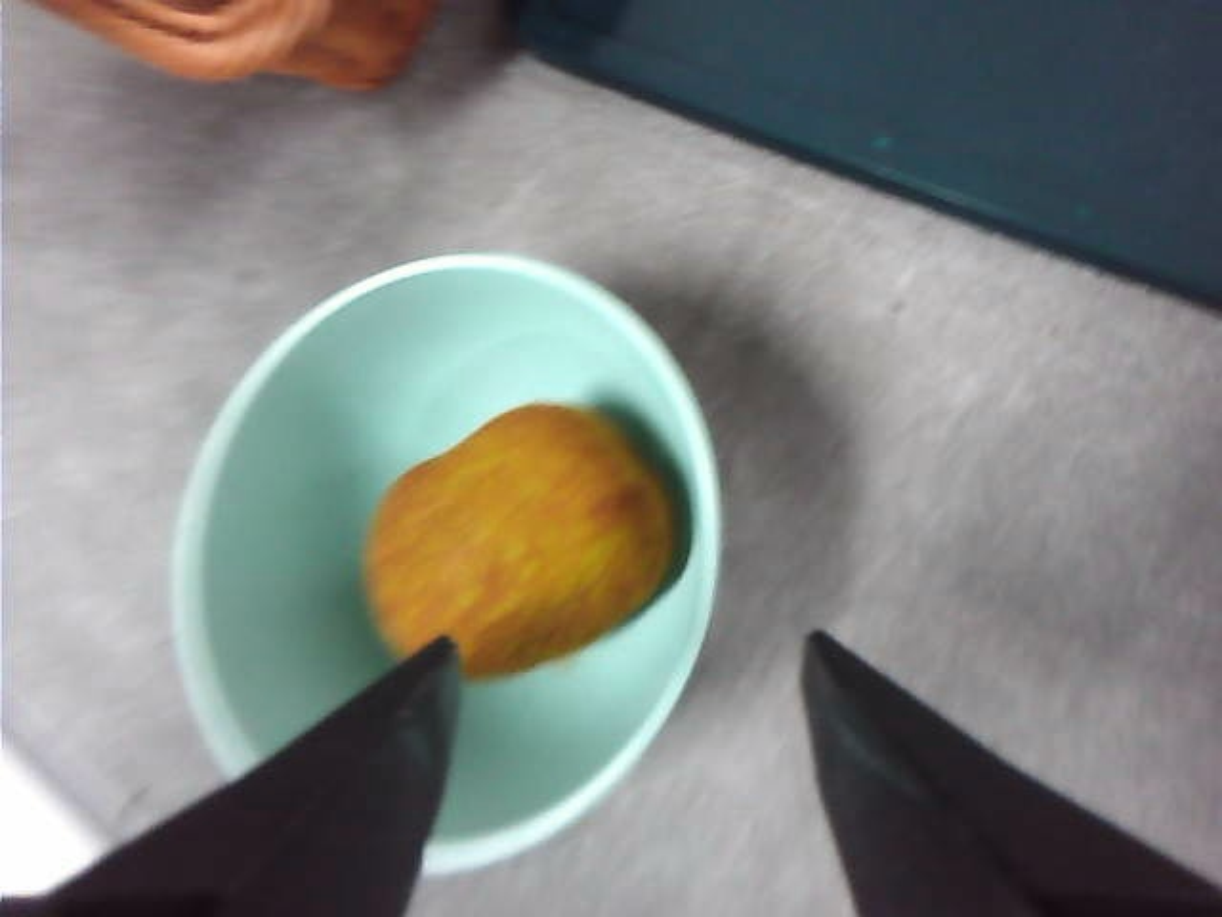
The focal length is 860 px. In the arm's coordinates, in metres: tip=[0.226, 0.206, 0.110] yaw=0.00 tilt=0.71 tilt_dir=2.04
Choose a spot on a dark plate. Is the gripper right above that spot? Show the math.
Dark plate: pixel (955, 115)
Spot straight below the gripper: (695, 665)
Gap right in the picture ≈ 0.052 m
Gap up in the picture ≈ 0.130 m
Picture right, in the arm's axes = (cos(yaw), sin(yaw)) = (cos(0.00), sin(0.00)) = (1.000, 0.000)
Picture up, in the arm's axes = (-sin(yaw), cos(yaw)) = (0.000, 1.000)
Move = gap right * picture right + gap up * picture up = 0.052 * (1.000, 0.000) + 0.130 * (0.000, 1.000) = (0.052, 0.130) m
Goal = tip + move = (0.226, 0.206) + (0.052, 0.130) = (0.278, 0.336) m
Length of the move = sqrt(0.052^2 + 0.130^2) = 0.140 m
Lined up (within 0.02 m)? 0.140 >= 0.02, so no
